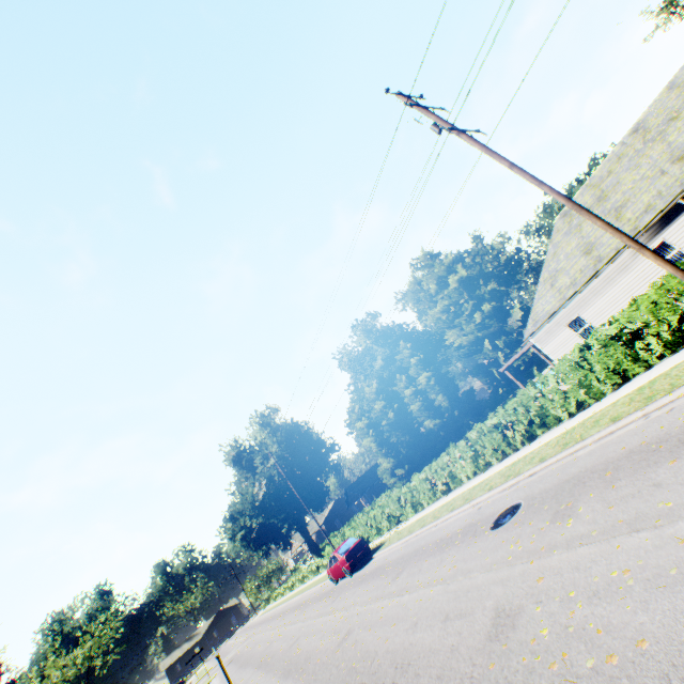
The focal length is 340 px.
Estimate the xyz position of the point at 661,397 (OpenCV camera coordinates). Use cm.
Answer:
(729, 126, 781)

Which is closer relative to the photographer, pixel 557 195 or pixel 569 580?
pixel 569 580

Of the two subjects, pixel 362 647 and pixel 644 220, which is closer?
pixel 362 647

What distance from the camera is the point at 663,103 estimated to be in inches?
683

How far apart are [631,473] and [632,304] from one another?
22.7 feet

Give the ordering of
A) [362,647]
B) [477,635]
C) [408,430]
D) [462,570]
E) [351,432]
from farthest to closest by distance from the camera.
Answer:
[351,432]
[408,430]
[362,647]
[462,570]
[477,635]

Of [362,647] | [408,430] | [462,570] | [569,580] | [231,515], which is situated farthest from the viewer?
[231,515]

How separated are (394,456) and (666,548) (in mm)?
38088

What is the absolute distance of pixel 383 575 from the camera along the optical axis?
14.3m

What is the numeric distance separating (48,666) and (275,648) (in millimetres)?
81693

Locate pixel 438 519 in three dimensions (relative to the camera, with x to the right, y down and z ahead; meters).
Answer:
(4.17, 7.68, 14.76)

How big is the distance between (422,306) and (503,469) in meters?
45.0

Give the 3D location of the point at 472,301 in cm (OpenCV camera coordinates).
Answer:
(1895, -580, 4950)

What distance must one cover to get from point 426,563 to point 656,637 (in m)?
8.86

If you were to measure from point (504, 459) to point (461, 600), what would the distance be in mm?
9348

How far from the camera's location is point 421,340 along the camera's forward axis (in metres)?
70.5

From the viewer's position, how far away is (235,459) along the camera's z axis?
5331 cm

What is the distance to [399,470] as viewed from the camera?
38.9 m

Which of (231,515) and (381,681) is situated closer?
(381,681)

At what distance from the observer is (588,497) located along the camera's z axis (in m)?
6.65

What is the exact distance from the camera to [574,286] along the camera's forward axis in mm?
19047

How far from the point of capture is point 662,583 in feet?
12.3

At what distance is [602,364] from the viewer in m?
11.0
